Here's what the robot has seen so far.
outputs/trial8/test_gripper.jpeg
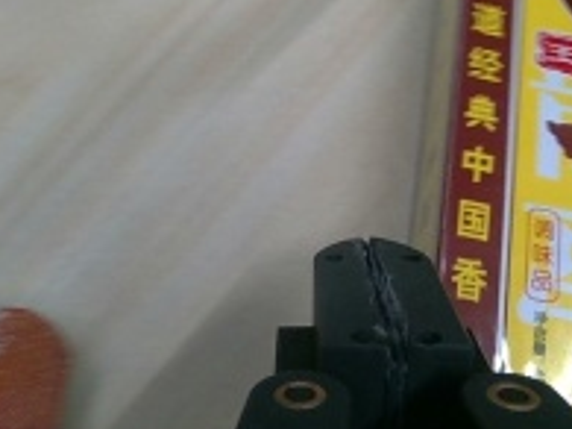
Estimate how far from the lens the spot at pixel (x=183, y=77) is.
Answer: About 144 mm.
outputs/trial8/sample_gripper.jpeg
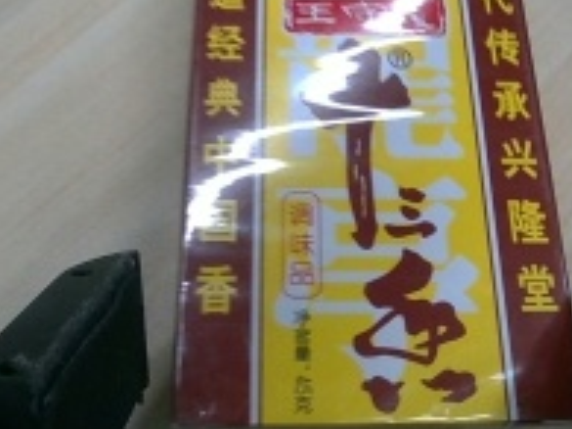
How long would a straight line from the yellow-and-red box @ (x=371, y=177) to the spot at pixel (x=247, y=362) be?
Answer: About 37 mm.
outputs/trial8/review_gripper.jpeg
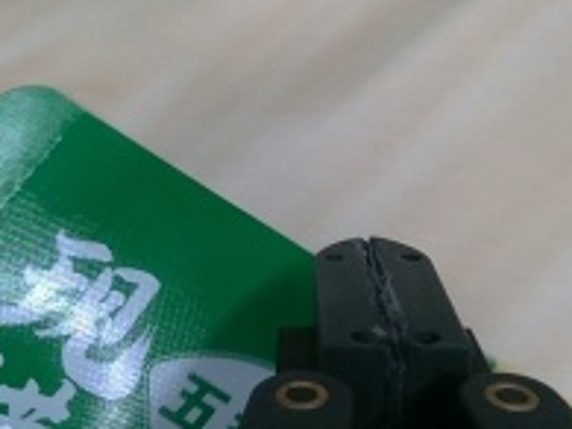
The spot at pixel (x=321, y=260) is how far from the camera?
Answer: About 95 mm.
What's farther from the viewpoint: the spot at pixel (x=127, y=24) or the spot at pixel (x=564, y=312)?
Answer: The spot at pixel (x=127, y=24).
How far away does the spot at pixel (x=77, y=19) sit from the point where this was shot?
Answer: About 140 mm.
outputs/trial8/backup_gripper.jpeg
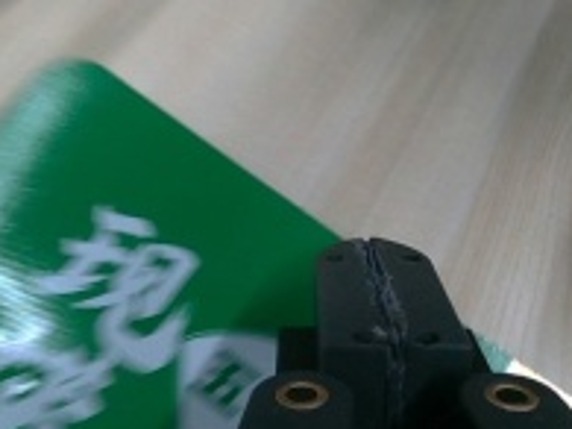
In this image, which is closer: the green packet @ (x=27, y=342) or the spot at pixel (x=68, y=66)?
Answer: The green packet @ (x=27, y=342).
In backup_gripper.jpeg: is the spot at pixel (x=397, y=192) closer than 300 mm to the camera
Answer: Yep.
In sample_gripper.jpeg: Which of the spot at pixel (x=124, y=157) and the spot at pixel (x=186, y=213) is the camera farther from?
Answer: The spot at pixel (x=124, y=157).
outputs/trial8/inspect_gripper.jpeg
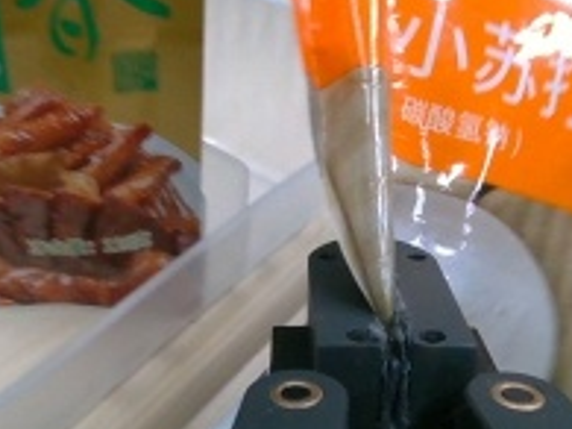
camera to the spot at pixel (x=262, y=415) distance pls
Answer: About 66 mm.
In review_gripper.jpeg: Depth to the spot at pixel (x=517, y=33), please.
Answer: About 141 mm.
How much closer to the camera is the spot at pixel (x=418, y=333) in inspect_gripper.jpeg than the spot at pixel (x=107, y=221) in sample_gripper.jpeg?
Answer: 44 mm.
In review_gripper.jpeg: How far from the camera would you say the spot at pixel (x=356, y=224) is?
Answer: About 122 mm.
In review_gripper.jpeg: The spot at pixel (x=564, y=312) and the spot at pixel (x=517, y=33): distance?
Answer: About 63 mm.
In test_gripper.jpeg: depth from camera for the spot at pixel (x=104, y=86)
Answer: About 141 mm.
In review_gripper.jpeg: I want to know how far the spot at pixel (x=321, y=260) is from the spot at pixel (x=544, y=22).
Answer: About 86 mm.
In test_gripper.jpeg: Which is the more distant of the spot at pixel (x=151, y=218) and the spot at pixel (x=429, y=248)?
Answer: The spot at pixel (x=151, y=218).
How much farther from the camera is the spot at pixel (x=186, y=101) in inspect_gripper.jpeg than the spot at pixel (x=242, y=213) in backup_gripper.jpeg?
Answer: 78 mm.
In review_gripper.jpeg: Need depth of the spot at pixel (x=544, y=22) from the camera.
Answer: About 143 mm.
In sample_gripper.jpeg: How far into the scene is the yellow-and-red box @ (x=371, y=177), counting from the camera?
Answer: About 108 mm.
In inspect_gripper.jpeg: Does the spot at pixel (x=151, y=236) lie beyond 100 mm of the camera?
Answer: Yep.
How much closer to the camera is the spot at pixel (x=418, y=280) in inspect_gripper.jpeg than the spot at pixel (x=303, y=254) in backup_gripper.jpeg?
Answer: 37 mm.
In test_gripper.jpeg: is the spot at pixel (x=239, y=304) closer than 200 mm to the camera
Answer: Yep.
